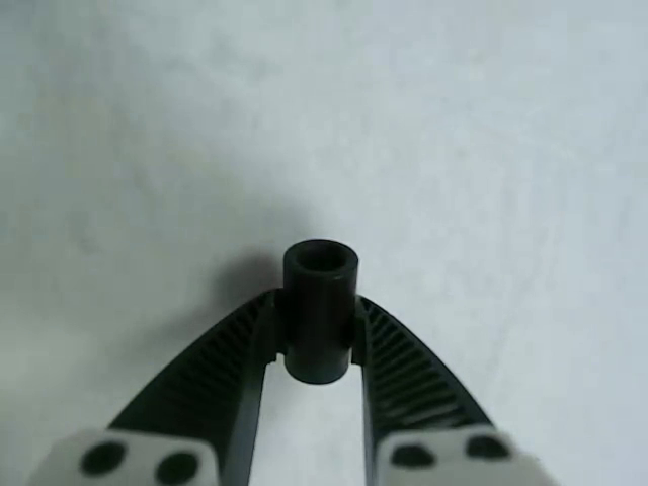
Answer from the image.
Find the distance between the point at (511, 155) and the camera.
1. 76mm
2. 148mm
2. 148mm

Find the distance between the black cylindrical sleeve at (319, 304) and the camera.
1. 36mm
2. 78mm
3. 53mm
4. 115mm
4. 115mm

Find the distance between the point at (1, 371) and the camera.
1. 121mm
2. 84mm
1. 121mm

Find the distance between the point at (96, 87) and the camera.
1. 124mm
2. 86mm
1. 124mm

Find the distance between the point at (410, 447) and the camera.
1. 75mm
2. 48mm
1. 75mm

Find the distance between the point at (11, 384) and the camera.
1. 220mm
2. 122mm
2. 122mm

